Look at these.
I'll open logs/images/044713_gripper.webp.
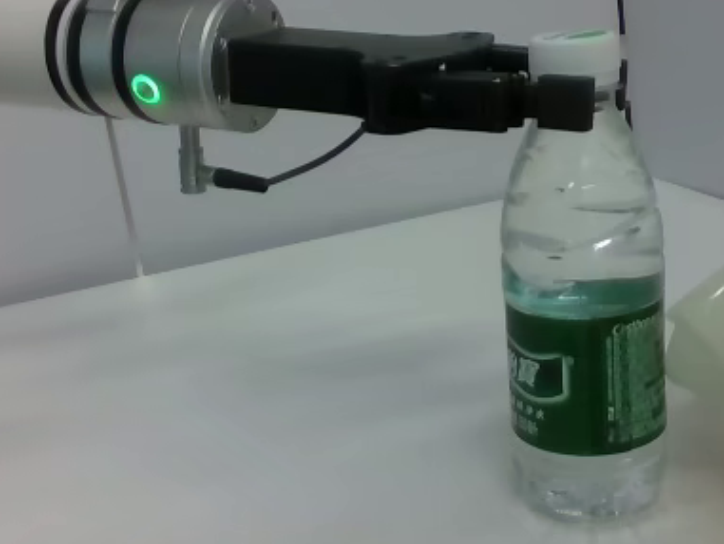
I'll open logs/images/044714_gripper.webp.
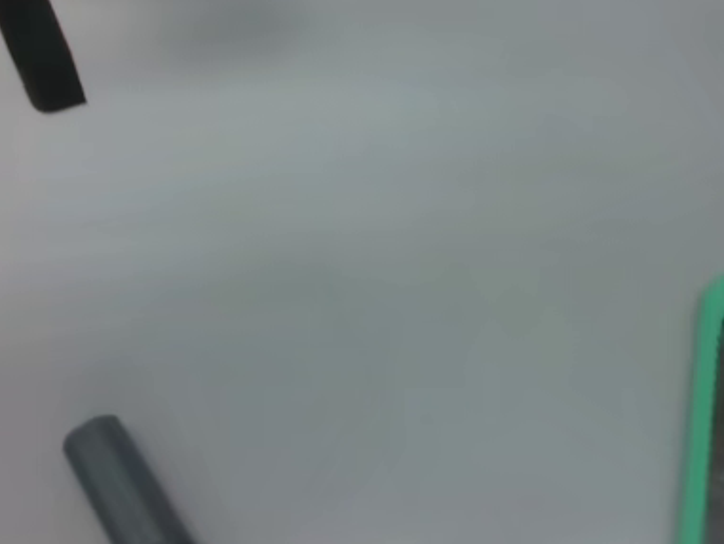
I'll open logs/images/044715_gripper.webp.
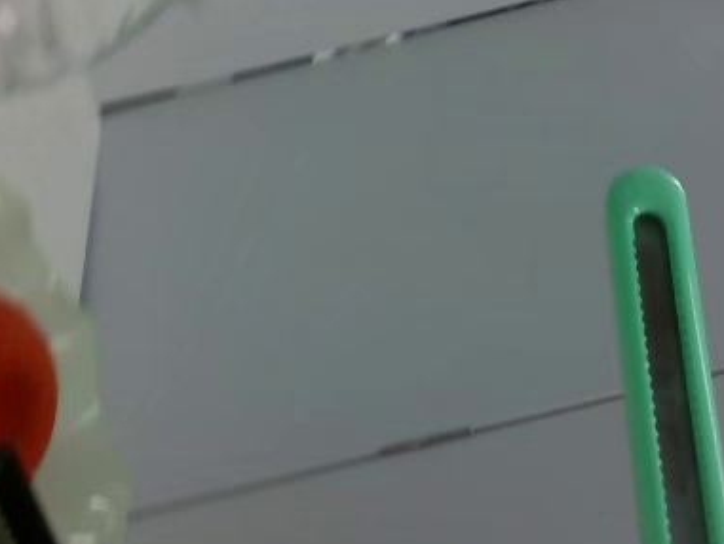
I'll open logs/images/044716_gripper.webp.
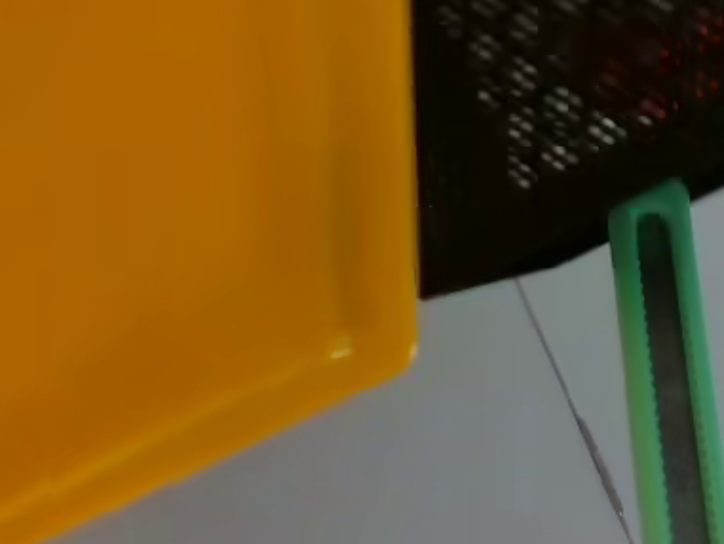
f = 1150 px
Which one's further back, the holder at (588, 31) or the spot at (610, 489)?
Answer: The spot at (610, 489) lies farther out.
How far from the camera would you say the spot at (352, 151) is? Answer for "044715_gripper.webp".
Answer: Looks like 779 mm.
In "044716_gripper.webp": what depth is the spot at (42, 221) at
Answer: 173 mm or so.
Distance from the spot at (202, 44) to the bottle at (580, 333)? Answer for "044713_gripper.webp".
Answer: Somewhere around 177 mm.
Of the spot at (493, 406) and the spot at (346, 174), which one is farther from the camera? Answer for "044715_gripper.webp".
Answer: Farther: the spot at (346, 174)
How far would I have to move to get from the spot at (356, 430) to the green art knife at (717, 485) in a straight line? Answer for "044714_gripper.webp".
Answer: It comes to 73 mm.
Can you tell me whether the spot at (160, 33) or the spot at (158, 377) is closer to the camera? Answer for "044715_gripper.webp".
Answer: the spot at (158, 377)
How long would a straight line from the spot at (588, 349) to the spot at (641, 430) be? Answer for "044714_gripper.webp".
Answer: They're about 20 mm apart.
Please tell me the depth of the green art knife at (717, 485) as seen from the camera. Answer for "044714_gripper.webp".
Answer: Roughly 223 mm from the viewpoint.
